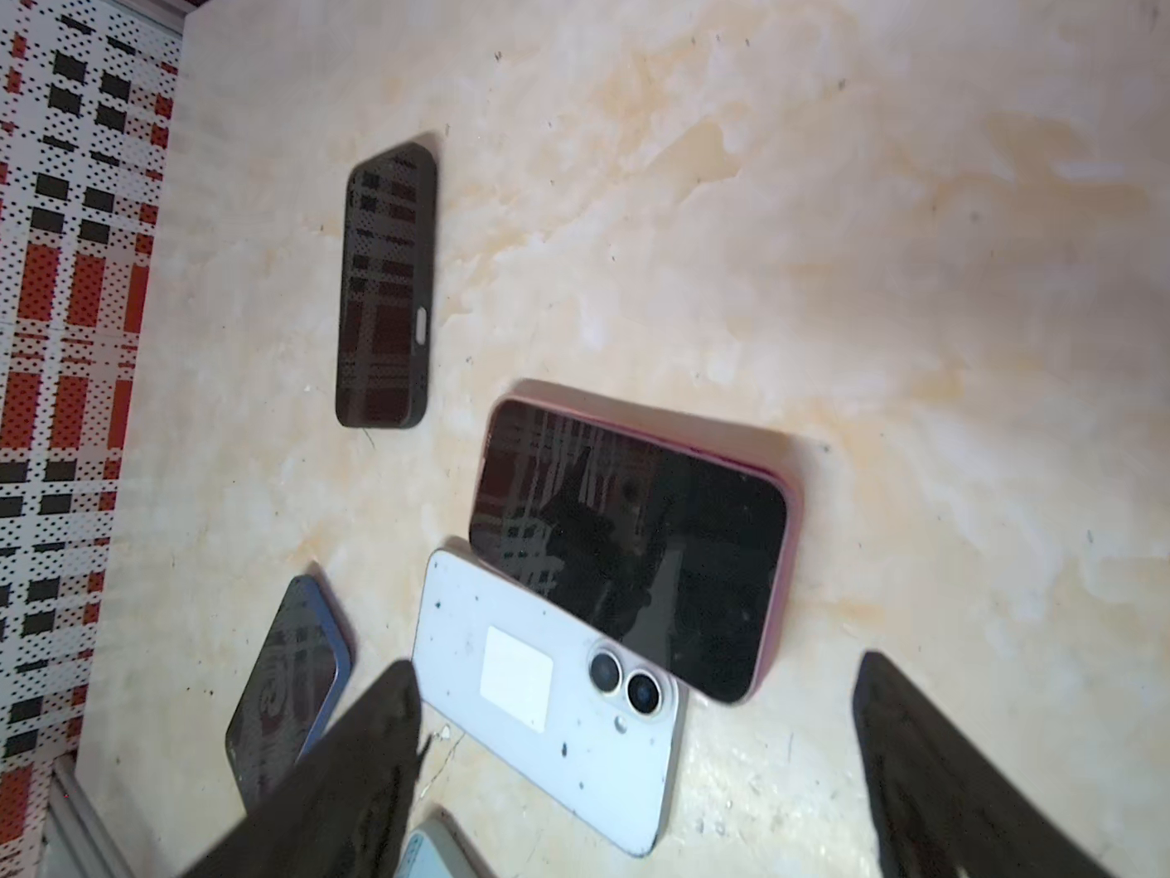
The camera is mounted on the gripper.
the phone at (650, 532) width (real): 7 centimetres
